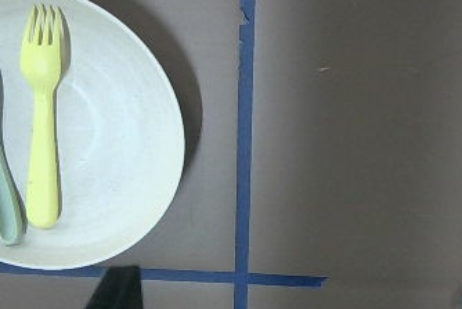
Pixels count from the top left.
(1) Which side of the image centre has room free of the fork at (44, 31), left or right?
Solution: Right
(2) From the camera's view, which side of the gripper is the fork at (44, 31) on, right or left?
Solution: Left
